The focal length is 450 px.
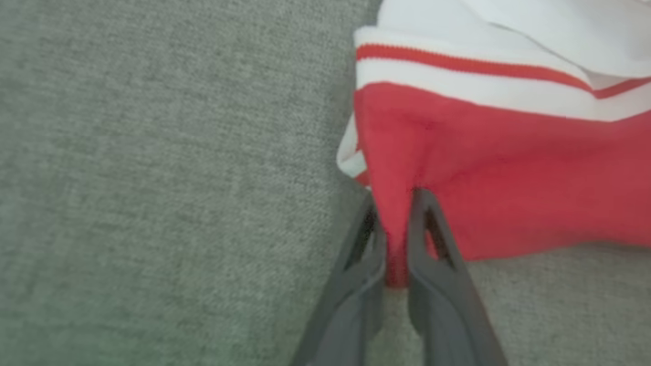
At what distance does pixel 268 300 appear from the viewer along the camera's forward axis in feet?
0.34

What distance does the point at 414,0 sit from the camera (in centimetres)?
13.4

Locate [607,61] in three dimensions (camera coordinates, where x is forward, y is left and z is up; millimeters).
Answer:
(133, -92, 40)

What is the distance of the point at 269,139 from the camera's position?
0.12 meters

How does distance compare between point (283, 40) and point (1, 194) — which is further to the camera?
point (283, 40)

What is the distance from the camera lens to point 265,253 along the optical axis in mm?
106

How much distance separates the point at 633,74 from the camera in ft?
0.43

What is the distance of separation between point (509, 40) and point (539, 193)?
0.05 metres

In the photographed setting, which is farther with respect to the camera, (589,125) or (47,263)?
(589,125)

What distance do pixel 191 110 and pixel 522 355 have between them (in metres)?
0.11

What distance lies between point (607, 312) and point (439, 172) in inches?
2.64

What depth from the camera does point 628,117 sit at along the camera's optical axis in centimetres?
13.0

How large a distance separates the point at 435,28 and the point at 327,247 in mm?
72

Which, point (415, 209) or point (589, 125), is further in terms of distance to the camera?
point (589, 125)

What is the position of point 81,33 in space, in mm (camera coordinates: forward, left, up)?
(120, 61, 38)

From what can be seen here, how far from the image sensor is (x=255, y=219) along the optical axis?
10.9 centimetres

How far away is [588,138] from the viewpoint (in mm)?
123

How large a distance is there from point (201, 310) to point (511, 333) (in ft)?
0.25

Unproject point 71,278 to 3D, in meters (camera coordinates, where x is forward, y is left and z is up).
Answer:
(0.097, 0.052, -0.020)

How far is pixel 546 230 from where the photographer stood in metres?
0.12

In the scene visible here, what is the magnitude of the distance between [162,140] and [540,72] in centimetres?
10.6
